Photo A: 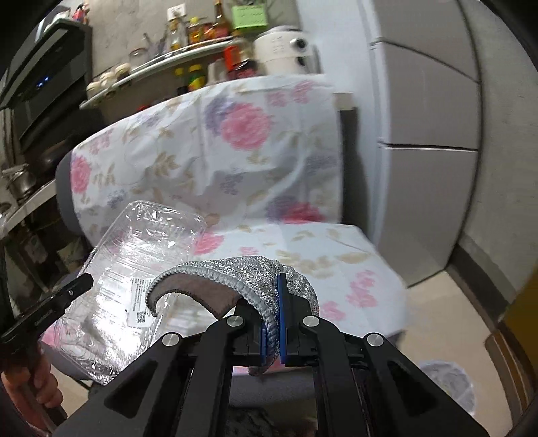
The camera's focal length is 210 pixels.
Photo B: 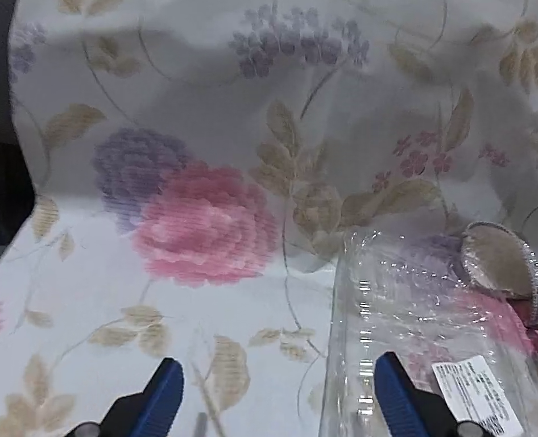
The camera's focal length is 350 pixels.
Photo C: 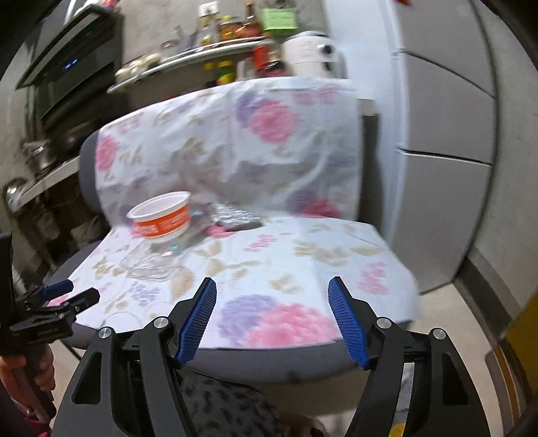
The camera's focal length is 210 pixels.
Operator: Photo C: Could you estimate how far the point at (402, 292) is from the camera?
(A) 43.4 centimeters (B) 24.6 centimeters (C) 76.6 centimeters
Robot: B
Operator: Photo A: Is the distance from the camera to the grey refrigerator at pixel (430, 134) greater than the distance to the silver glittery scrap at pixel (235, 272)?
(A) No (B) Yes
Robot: B
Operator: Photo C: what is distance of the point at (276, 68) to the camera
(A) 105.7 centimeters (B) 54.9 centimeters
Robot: B
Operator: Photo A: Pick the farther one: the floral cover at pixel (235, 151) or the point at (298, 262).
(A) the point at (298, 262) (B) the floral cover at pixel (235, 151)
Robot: B
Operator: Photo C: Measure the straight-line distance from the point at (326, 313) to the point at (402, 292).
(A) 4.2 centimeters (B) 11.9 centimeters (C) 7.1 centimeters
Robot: B
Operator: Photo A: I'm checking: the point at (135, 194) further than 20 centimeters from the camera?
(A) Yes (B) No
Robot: A
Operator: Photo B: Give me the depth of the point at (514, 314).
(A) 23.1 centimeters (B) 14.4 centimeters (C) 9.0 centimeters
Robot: A
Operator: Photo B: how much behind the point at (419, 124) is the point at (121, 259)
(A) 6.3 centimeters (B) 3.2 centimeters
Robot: B
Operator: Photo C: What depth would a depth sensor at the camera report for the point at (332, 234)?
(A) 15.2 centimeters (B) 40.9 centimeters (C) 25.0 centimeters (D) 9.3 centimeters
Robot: B
